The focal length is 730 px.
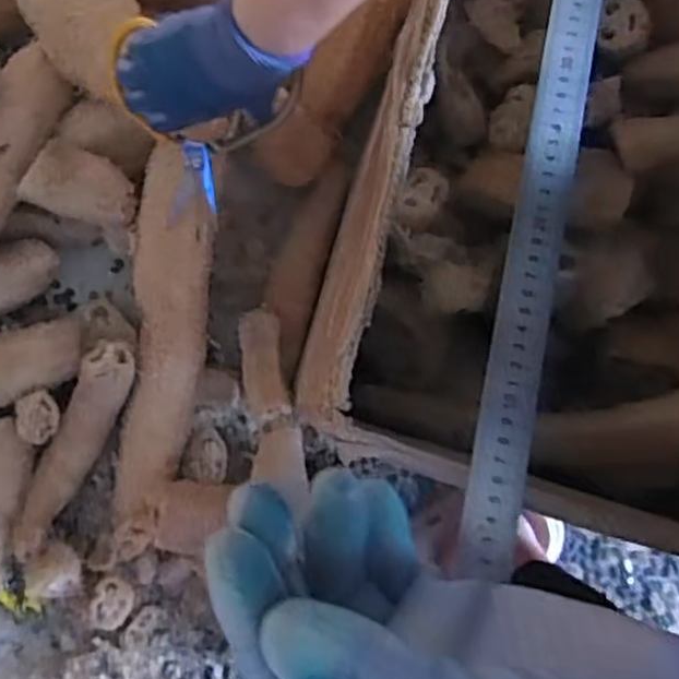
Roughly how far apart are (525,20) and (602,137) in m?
0.102

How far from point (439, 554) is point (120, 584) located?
26.6 cm

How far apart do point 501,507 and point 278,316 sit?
0.320 metres

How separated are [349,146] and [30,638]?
0.540m

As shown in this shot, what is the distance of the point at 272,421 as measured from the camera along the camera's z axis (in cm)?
63.5

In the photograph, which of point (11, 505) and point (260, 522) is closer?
point (260, 522)

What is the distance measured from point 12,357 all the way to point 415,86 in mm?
423

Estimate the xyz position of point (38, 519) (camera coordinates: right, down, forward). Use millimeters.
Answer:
(-266, 152, 642)

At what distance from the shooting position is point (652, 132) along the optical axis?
1.714 feet

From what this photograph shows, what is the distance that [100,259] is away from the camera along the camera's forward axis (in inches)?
27.62

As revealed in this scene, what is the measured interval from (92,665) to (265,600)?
52.2 cm

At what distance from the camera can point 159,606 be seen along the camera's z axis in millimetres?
662

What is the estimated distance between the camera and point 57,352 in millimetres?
631

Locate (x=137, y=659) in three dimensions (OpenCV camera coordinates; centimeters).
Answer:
(-17.8, 26.3, 65.7)

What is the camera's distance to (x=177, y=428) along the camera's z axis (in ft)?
2.155

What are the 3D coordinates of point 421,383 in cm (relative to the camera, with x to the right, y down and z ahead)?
(5.6, 2.7, 57.7)

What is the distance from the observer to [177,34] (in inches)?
17.48

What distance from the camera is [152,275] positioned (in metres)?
0.625

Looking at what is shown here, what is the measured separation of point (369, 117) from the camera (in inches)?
27.18
